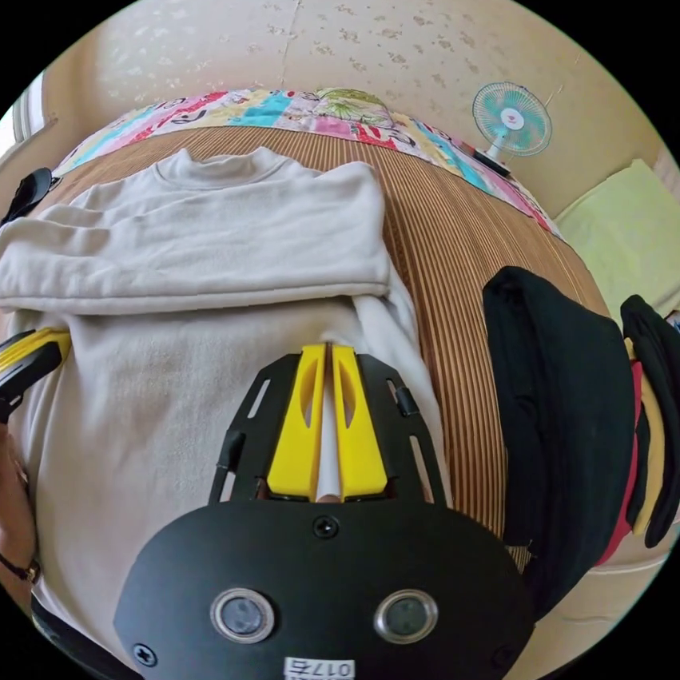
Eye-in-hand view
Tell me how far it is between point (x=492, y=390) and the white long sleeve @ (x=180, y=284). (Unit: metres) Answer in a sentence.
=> Measured point to point, point (x=492, y=390) and the white long sleeve @ (x=180, y=284) are 0.27 meters apart.
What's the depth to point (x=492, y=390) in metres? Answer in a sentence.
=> Point (x=492, y=390) sits 0.18 meters from the camera.
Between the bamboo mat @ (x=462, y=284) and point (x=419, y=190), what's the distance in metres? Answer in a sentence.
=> The 3D distance between the bamboo mat @ (x=462, y=284) and point (x=419, y=190) comes to 0.21 meters.
